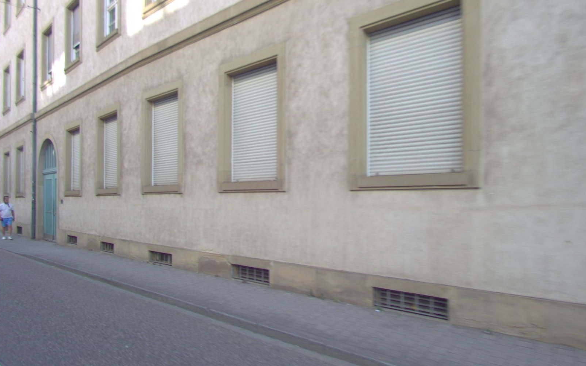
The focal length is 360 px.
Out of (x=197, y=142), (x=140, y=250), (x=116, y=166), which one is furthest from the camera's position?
(x=116, y=166)

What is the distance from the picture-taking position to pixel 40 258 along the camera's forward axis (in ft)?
31.5

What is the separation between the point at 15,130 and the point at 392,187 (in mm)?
18993

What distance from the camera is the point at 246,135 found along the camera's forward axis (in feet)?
22.3

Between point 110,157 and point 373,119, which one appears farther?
point 110,157

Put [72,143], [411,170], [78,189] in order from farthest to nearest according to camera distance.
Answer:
[72,143]
[78,189]
[411,170]

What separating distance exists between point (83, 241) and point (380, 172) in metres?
10.1

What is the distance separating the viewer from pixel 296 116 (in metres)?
5.82

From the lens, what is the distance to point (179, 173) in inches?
306

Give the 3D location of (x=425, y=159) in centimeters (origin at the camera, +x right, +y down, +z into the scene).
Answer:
(173, -29, 472)

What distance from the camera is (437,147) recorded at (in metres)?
4.60

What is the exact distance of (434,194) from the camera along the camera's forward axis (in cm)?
446

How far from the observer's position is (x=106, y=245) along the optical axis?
10546 mm

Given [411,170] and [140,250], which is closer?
[411,170]

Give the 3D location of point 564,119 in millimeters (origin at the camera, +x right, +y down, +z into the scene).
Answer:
(2721, -618, 3656)

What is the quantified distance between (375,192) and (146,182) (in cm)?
598

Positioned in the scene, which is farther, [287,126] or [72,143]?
[72,143]

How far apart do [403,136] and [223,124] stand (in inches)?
137

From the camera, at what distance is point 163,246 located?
26.6ft

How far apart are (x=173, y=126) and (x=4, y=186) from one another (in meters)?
16.2

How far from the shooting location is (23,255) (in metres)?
10.7

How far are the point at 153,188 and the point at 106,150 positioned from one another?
11.2 ft

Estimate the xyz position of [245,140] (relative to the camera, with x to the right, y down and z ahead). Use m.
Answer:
(-0.88, -0.77, 6.83)
